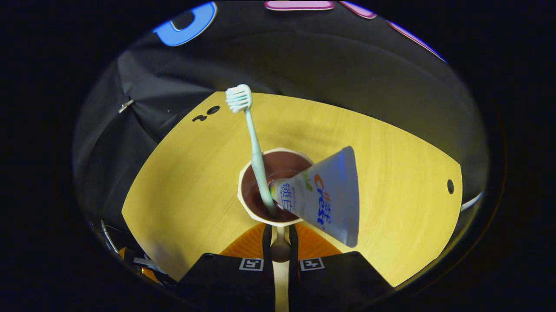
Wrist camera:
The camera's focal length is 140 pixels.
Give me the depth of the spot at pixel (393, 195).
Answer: 20.5 centimeters
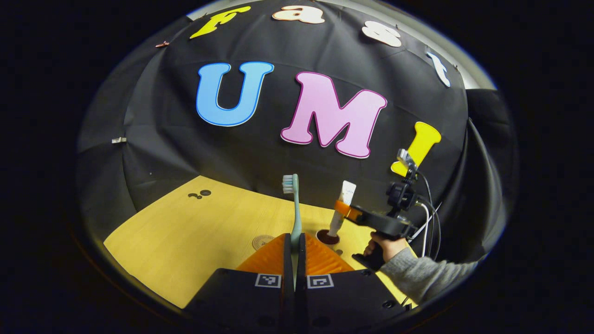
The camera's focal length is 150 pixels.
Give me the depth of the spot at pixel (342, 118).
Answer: 49.5 centimeters
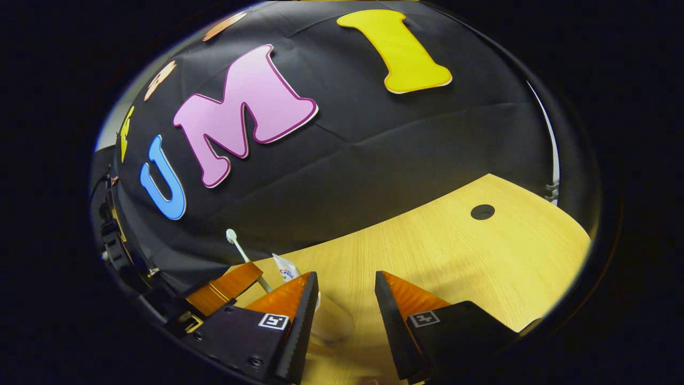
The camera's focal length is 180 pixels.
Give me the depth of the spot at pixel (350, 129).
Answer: 33.0 centimeters
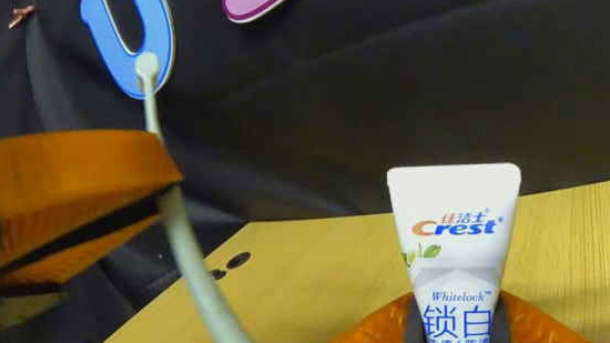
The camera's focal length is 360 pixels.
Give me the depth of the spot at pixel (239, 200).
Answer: 70.9 centimeters
